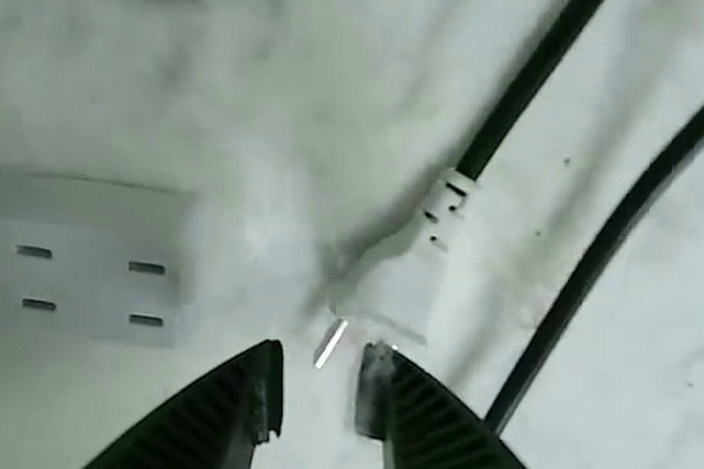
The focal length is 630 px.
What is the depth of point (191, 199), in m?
0.141
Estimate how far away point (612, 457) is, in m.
0.174
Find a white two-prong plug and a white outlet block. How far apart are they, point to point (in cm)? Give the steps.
White two-prong plug: at (389, 290), depth: about 14.6 cm
White outlet block: at (56, 254), depth: about 12.8 cm
Difference across the image: about 7.0 cm
Depth difference = 14.6 - 12.8 = 1.8 cm
Total distance = sqrt(difference across the image^2 + depth difference^2) = sqrt(7.0^2 + 1.8^2) = 7.2 cm
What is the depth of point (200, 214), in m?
0.145
